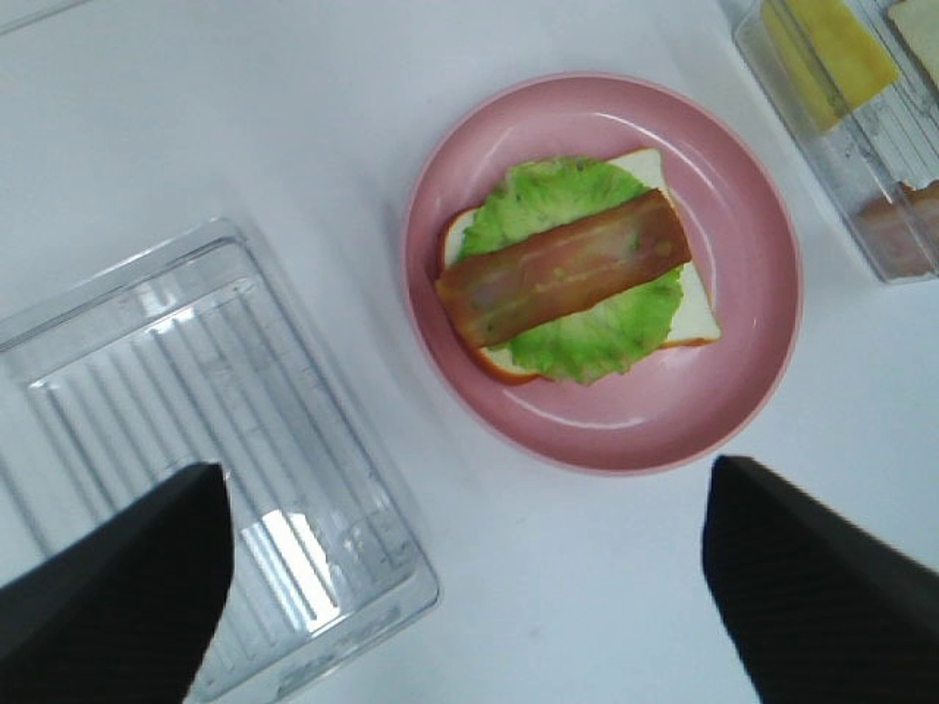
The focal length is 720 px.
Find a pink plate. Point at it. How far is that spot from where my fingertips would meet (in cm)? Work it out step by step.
Where the fingertips would meet: pixel (466, 510), depth ≈ 12.1 cm
Pink plate: pixel (656, 417), depth ≈ 38.0 cm
Forward = object depth - fingertip depth = 38.0 - 12.1 = 25.9 cm
Right of the fingertips ≈ 9.9 cm
Down from the fingertips ≈ 1.9 cm
Total distance = √(forward² + right² + down²) = √(25.9² + 9.9² + 1.9²) = 27.8 cm
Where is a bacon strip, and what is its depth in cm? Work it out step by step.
Pixel: (559, 272)
Edge pixels: (448, 313), (679, 223)
Apparent size = √((679 - 448)² + (313 - 223)²) = 248 px
Real size ≈ 12.5 cm
Depth = focal length × real size / apparent size = 720 × 12.5 / 248 = 36.3 cm
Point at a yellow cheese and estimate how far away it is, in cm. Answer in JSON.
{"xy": [856, 59], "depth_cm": 35.3}
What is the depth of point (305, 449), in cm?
36.0
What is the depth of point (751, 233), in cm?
39.1
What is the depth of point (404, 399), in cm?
37.1
